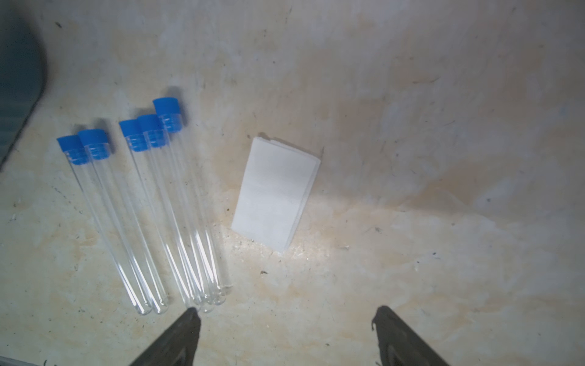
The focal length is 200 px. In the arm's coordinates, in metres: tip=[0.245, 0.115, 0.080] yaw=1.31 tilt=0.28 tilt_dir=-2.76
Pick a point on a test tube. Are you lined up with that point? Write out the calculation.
Test tube: at (70, 142)
Going straight down, the gripper lands at: (305, 241)
Error right in the image ~ -0.183 m
Error up in the image ~ 0.069 m
Image right, in the arm's axes = (cos(yaw), sin(yaw)) = (cos(1.31), sin(1.31)) = (0.258, 0.966)
Image up, in the arm's axes = (-sin(yaw), cos(yaw)) = (-0.966, 0.258)
Move = error right * image right + error up * image up = -0.183 * (0.258, 0.966) + 0.069 * (-0.966, 0.258) = (-0.114, -0.159) m
Goal = tip + move = (0.245, 0.115) + (-0.114, -0.159) = (0.131, -0.044) m
Length of the move = sqrt((-0.114)**2 + (-0.159)**2) = 0.196 m
Lined up (within 0.02 m)? 0.196 >= 0.02, so no
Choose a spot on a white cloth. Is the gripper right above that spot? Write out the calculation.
White cloth: at (281, 169)
Going straight down, the gripper lands at: (305, 241)
Error right in the image ~ -0.019 m
Error up in the image ~ 0.052 m
Image right, in the arm's axes = (cos(yaw), sin(yaw)) = (cos(1.31), sin(1.31)) = (0.258, 0.966)
Image up, in the arm's axes = (-sin(yaw), cos(yaw)) = (-0.966, 0.258)
Move = error right * image right + error up * image up = -0.019 * (0.258, 0.966) + 0.052 * (-0.966, 0.258) = (-0.055, -0.005) m
Goal = tip + move = (0.245, 0.115) + (-0.055, -0.005) = (0.190, 0.110) m
Length of the move = sqrt((-0.055)**2 + (-0.005)**2) = 0.055 m
Lined up (within 0.02 m)? 0.055 >= 0.02, so no
